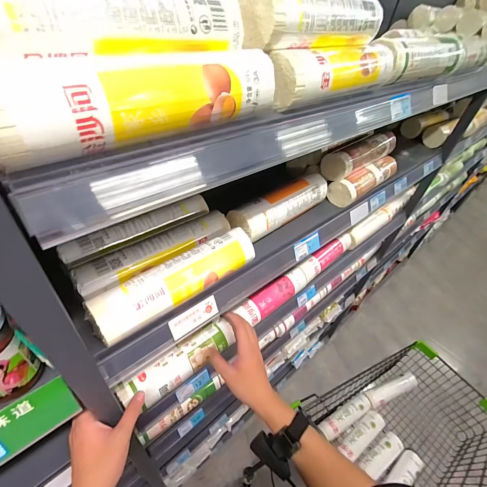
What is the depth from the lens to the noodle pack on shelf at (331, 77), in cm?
37.8
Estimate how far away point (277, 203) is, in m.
0.533
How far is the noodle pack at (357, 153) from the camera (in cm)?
67.5
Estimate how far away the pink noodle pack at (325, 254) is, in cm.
82.2
